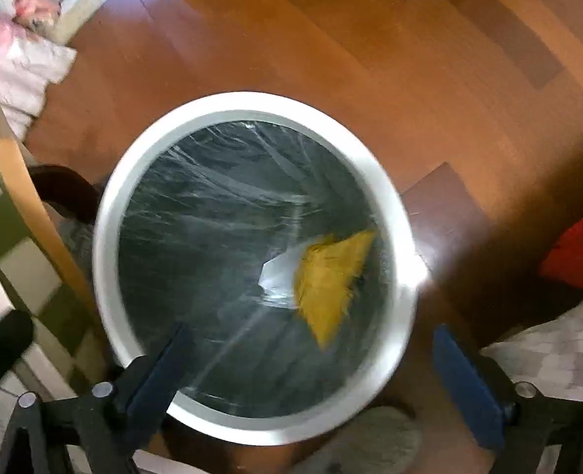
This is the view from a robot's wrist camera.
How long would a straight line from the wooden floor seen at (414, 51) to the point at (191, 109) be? 40.9 cm
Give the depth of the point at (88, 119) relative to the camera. 60.2 cm
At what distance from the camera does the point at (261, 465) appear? 46.3 cm
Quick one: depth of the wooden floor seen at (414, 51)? 40.8 cm
